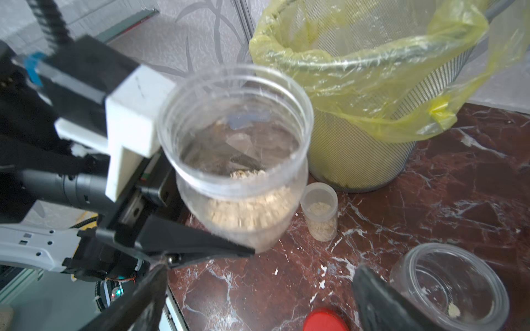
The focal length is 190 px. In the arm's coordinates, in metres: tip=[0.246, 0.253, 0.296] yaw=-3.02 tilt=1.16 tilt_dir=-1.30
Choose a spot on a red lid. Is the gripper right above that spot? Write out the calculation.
Red lid: pixel (323, 320)
Spot straight below the gripper: (316, 309)
Offset right in the image ≈ 0.010 m
Offset up in the image ≈ -0.012 m
Image right, in the arm's axes = (cos(yaw), sin(yaw)) = (cos(-3.02), sin(-3.02)) = (-0.993, -0.121)
Image up, in the arm's axes = (-sin(yaw), cos(yaw)) = (0.121, -0.993)
Move = offset right * image right + offset up * image up = 0.010 * (-0.993, -0.121) + (-0.012) * (0.121, -0.993) = (-0.011, 0.011) m
New position = tip + move = (0.246, 0.253) + (-0.011, 0.011) = (0.235, 0.264) m
Length of the move = sqrt((-0.011)^2 + 0.011^2) = 0.016 m
Lined up (within 0.02 m)? 0.016 < 0.02, so yes
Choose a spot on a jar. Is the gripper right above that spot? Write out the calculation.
Jar: pixel (444, 279)
Spot straight below the gripper: (316, 309)
Offset right in the image ≈ 0.191 m
Offset up in the image ≈ 0.032 m
Image right, in the arm's axes = (cos(yaw), sin(yaw)) = (cos(-3.02), sin(-3.02)) = (-0.993, -0.121)
Image up, in the arm's axes = (-sin(yaw), cos(yaw)) = (0.121, -0.993)
Move = offset right * image right + offset up * image up = 0.191 * (-0.993, -0.121) + 0.032 * (0.121, -0.993) = (-0.186, -0.055) m
New position = tip + move = (0.246, 0.253) + (-0.186, -0.055) = (0.060, 0.198) m
Length of the move = sqrt((-0.186)^2 + (-0.055)^2) = 0.194 m
Lined up (within 0.02 m)? 0.194 >= 0.02, so no
